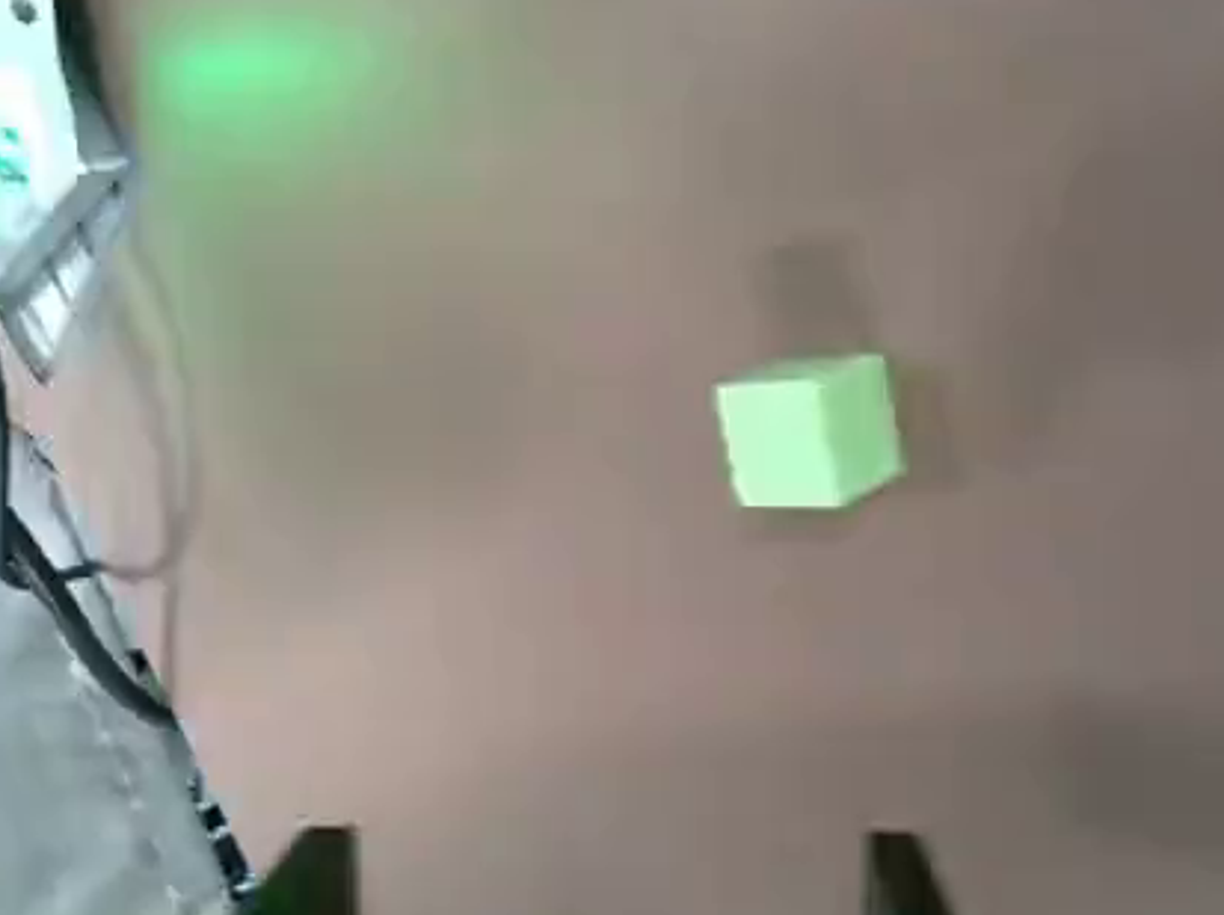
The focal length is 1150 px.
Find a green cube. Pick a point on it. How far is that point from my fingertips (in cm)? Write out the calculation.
Where the fingertips would meet: pixel (614, 871), depth ≈ 15.6 cm
Green cube: pixel (810, 430), depth ≈ 17.4 cm
Ahead = object depth - fingertip depth = 17.4 - 15.6 = 1.8 cm
Right of the fingertips ≈ 2.9 cm
Down from the fingertips ≈ -6.1 cm
Distance = sqrt(ahead^2 + right^2 + down^2) = sqrt(1.8^2 + 2.9^2 + (-6.1)^2) = 7.0 cm
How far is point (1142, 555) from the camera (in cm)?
16.4
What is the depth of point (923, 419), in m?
0.182
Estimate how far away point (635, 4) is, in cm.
19.4
